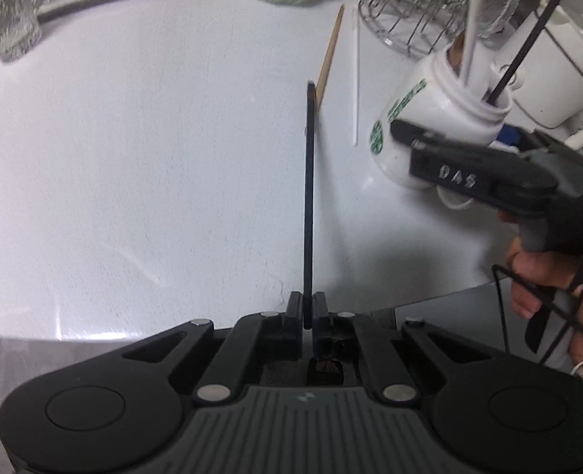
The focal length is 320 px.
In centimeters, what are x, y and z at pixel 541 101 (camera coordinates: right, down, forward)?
(37.3, -20.1, 33.2)

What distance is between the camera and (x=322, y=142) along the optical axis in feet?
0.93

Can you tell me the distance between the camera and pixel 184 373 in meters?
0.07

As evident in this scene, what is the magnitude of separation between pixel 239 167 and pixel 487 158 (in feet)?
0.62

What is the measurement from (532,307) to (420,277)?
0.367 ft

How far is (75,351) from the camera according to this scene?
7.73 inches

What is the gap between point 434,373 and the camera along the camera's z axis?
6.8cm

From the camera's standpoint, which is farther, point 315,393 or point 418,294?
point 418,294

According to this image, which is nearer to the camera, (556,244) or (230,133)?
(556,244)

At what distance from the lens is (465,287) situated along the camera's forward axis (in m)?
0.27

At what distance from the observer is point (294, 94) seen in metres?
0.29

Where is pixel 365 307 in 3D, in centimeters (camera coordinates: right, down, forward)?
(6.0, 5.7, 24.9)

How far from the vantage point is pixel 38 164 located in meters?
0.23

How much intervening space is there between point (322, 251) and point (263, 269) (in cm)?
5.0

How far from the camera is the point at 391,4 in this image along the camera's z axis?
347 mm

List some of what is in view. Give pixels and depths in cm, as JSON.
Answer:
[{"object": "white tabletop", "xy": [140, 172], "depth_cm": 24.5}]

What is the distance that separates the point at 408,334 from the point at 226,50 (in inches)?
12.80

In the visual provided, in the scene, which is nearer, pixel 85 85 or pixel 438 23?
pixel 85 85
